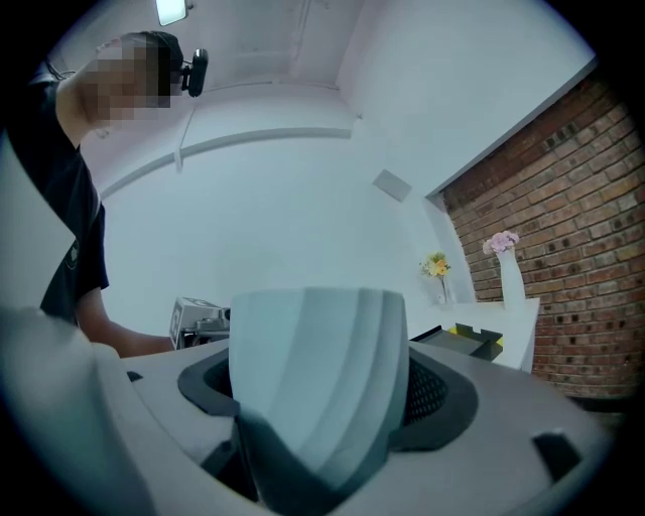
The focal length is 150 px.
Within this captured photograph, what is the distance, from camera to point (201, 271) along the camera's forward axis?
0.598 m

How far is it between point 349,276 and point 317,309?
682 mm

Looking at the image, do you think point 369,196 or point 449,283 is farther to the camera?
point 369,196

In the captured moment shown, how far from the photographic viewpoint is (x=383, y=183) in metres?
0.845

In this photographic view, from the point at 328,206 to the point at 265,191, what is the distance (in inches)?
13.65

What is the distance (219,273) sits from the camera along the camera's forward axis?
61.7 cm

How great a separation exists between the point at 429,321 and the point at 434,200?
709 mm

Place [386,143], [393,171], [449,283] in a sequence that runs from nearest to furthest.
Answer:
[449,283]
[393,171]
[386,143]

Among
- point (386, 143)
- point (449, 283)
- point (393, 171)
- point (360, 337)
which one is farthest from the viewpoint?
point (386, 143)

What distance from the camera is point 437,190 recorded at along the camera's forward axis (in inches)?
28.21

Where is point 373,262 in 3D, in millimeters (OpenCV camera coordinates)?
(261, 13, 770)

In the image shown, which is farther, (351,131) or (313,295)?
(351,131)

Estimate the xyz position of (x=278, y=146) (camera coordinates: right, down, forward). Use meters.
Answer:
(-0.291, -0.741, 0.837)

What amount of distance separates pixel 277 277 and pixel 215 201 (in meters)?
0.545

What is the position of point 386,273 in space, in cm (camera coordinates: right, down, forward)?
(33.5, 7.2, 77.1)

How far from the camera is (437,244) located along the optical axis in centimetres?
71.3

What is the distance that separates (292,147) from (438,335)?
120.8 centimetres

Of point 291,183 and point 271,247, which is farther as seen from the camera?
point 291,183

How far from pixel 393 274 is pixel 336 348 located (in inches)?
31.98

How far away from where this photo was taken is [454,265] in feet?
2.286

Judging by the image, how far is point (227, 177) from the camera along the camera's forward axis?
72.6cm

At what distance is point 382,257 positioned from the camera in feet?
2.583

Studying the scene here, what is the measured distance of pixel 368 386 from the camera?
5.7 centimetres
